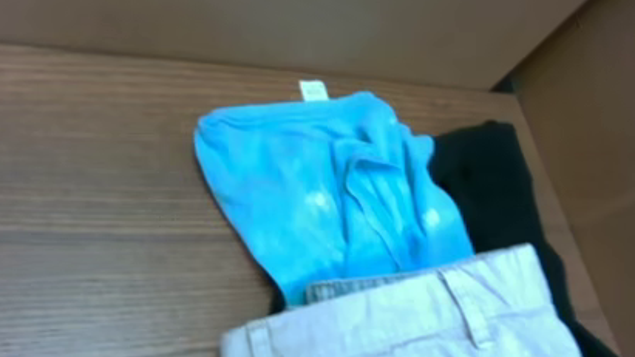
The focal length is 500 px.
Input: Tell me the distance from the viewpoint to pixel (x=260, y=192). Measure in cm. Round it.
Output: The depth is 39 centimetres.
Input: Tell me the distance from the viewpoint to pixel (x=286, y=283). Measure in cm. Round it.
Output: The depth is 36 centimetres.
Input: Find the distance between pixel (x=617, y=238) and pixel (x=561, y=158). Measure in cm. Round it.
Output: Best guess: 10 centimetres.
Input: distance pixel (x=2, y=166) and pixel (x=260, y=192)
Measure in cm. Round it.
Output: Estimated: 19 centimetres.
Input: Do you think pixel (x=617, y=238) or pixel (x=142, y=229) is closer to the camera?
Output: Pixel (x=142, y=229) is closer.
Input: From the camera's viewpoint, is pixel (x=561, y=158) closer in than pixel (x=2, y=166)?
Output: No
Input: How much distance separates the camera from pixel (x=271, y=243), in cm? Round it.
Output: Its depth is about 37 centimetres.
